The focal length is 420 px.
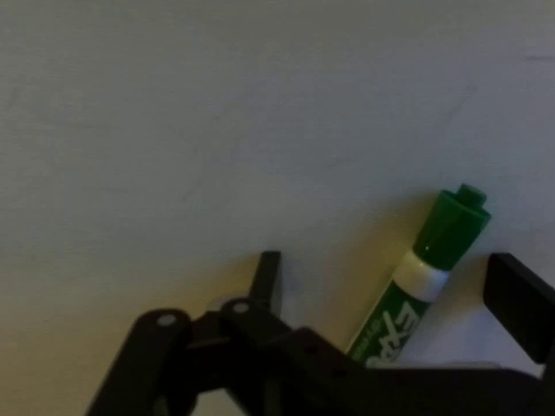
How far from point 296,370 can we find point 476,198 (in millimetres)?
88

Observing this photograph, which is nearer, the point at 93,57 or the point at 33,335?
the point at 93,57

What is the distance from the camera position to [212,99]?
140mm

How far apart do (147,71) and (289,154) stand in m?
0.05

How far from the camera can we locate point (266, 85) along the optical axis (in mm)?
137

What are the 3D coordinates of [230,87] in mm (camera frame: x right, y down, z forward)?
(-15, -39, 138)

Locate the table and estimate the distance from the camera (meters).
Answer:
[137, 144], 0.147 meters

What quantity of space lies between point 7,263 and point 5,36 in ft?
0.27

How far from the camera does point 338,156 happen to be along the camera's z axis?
145 mm

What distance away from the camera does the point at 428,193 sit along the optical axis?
14.7 cm

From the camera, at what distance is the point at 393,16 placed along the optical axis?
12.7 cm

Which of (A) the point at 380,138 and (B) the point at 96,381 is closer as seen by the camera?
(A) the point at 380,138

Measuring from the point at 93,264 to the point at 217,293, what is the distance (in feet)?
0.16

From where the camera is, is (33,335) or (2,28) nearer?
(2,28)

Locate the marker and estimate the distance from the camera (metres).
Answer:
(423,274), 0.147 metres

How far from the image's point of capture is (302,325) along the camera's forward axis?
0.17m

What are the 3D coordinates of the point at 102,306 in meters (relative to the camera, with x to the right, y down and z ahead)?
(-0.069, 0.039, 0.174)

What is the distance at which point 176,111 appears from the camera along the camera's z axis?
0.14 meters

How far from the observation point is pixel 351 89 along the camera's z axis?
136mm
